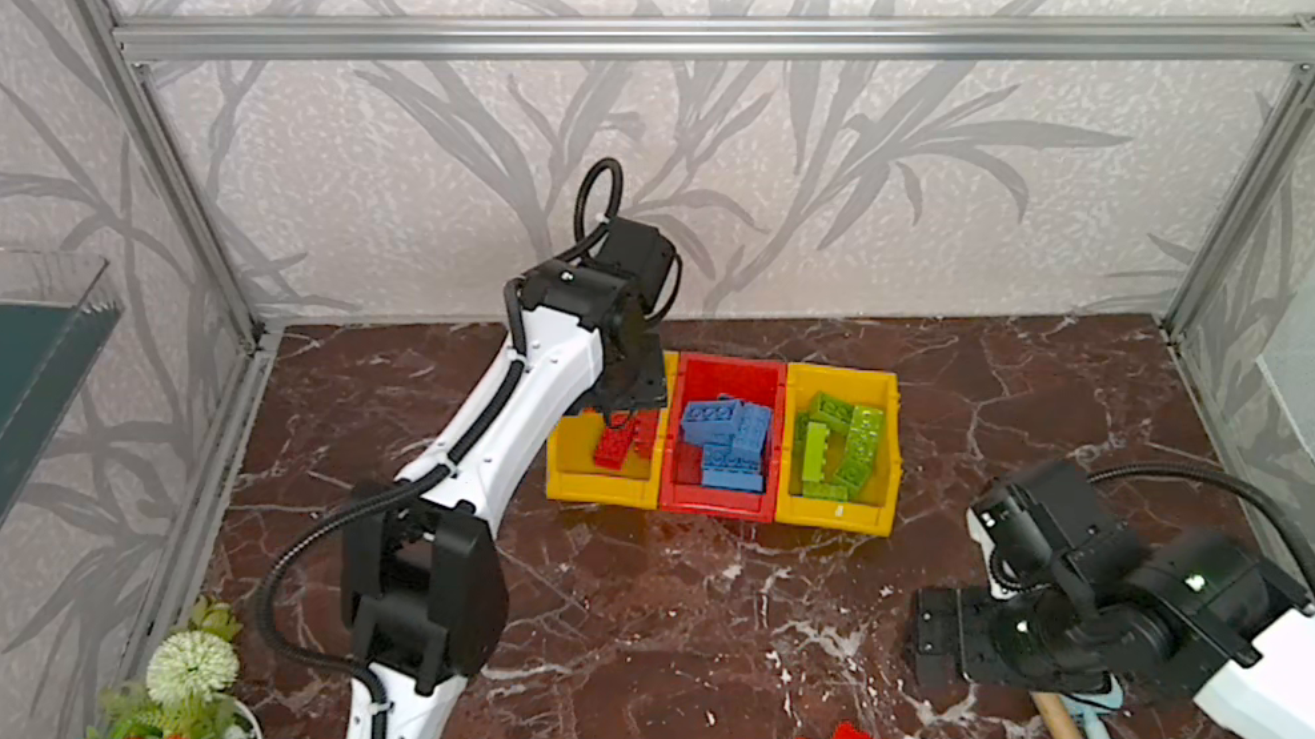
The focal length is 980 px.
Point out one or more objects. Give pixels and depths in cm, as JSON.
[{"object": "green lego long diagonal", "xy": [814, 452], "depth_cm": 104.8}, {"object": "green lego near blue pile", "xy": [864, 434], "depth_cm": 109.0}]
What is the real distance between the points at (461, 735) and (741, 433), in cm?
41.7
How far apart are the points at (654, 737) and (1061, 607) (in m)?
0.439
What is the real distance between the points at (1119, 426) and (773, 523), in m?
0.437
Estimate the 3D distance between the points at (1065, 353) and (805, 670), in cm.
54.6
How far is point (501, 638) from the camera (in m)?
0.654
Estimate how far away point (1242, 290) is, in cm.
115.8
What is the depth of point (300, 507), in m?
1.062
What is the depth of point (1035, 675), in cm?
63.7
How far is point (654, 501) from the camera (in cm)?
102.2
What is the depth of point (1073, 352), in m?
1.209
